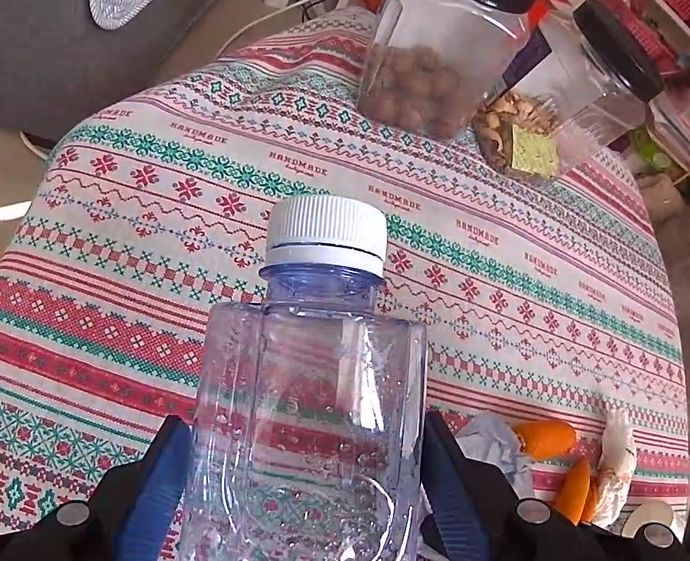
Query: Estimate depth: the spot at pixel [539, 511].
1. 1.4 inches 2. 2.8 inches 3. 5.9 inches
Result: 2. 2.8 inches
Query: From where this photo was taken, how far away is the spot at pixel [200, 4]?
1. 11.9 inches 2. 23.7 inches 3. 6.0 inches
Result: 2. 23.7 inches
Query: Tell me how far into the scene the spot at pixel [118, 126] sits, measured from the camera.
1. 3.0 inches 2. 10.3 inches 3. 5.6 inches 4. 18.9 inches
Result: 2. 10.3 inches
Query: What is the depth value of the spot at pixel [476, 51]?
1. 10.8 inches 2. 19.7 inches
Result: 1. 10.8 inches
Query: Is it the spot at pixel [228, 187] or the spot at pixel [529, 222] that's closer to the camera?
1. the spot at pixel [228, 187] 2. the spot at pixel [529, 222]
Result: 1. the spot at pixel [228, 187]
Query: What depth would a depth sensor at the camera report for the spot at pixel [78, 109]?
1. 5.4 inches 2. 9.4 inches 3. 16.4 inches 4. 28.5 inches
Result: 3. 16.4 inches
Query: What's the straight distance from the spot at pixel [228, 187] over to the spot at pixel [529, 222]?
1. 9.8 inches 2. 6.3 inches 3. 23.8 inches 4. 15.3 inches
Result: 1. 9.8 inches
